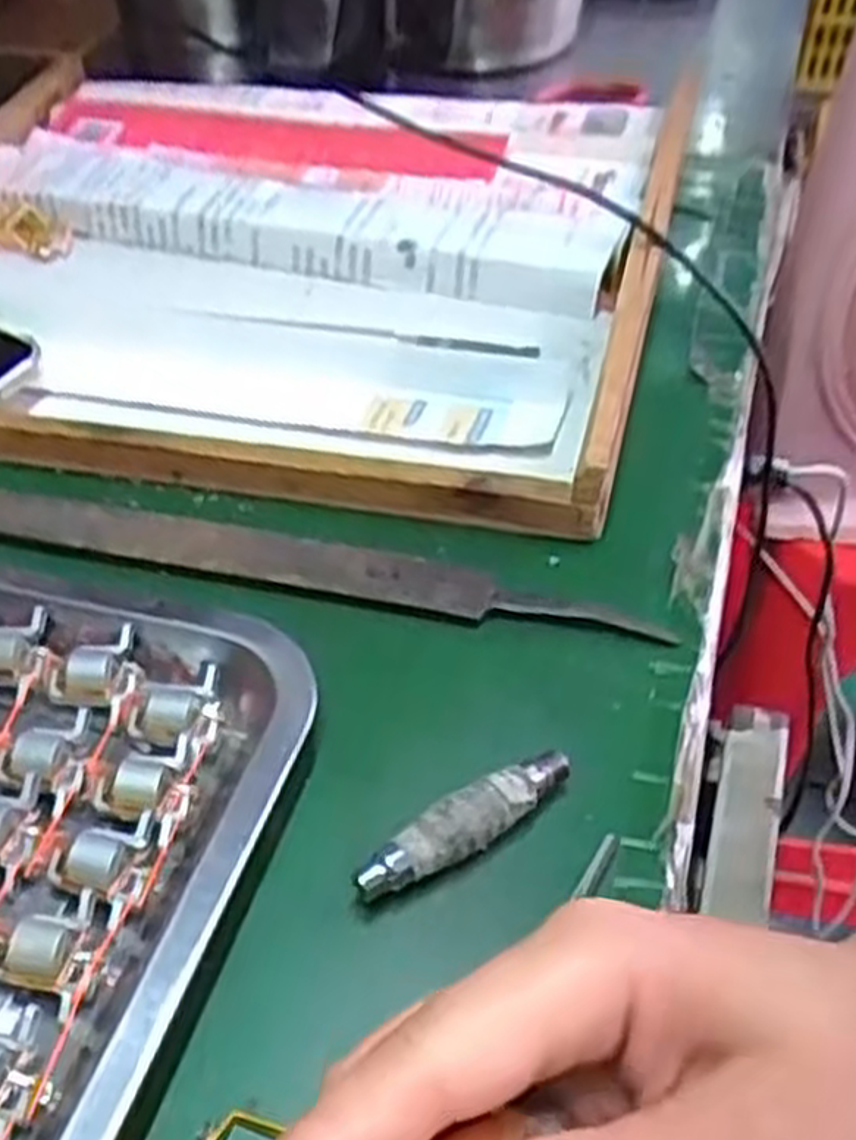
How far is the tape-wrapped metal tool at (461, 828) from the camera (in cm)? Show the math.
Edge pixels: (353, 884), (569, 767)
Actual size across the line of sight ~ 6.8 cm
Apparent size = sqrt((569 - 353)**2 + (884 - 767)**2) = 246 px
Focal length ~ 1140 px
Distance from the camera = focal length * actual size / apparent size = 1140 * 6.8 / 246 = 31.5 cm
